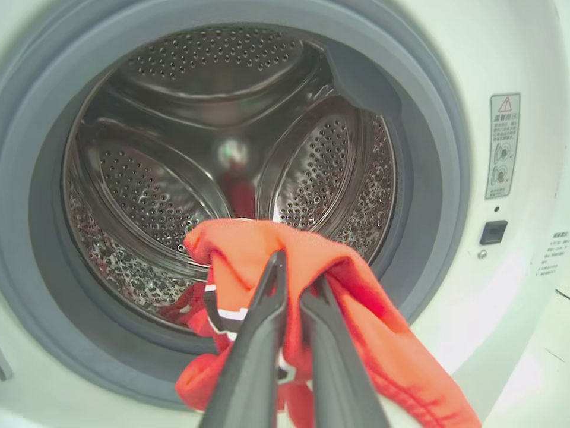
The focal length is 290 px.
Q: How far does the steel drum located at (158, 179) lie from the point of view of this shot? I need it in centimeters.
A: 48.0
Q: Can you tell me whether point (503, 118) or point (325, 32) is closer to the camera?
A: point (325, 32)
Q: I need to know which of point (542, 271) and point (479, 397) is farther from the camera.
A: point (479, 397)
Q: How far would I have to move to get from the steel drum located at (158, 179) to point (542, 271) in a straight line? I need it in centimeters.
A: 50.0
